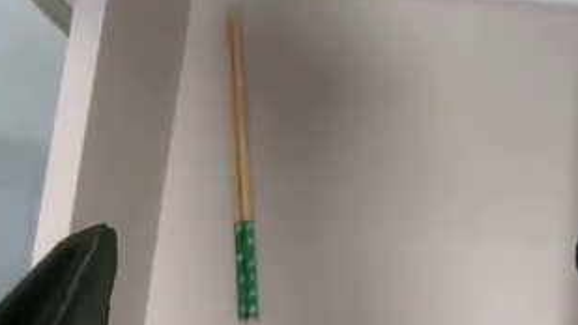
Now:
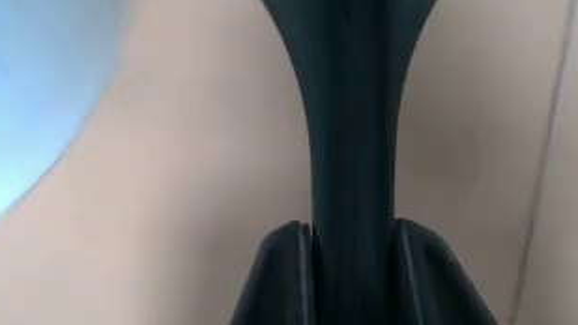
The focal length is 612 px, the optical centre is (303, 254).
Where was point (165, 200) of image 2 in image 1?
out of view
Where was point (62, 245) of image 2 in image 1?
out of view
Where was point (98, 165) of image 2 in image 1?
out of view
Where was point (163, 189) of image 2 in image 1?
out of view
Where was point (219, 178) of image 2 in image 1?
out of view
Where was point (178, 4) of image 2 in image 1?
out of view
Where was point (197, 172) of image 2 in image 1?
out of view
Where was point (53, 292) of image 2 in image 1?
out of view
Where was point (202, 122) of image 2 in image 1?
out of view
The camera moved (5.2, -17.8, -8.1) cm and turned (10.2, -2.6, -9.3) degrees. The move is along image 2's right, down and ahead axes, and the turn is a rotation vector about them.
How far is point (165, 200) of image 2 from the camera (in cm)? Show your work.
Match in image 1: out of view, so can't triangulate
Depth ~ 17.4 cm
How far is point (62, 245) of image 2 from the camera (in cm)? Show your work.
Match in image 1: out of view, so can't triangulate
Depth ~ 17.3 cm
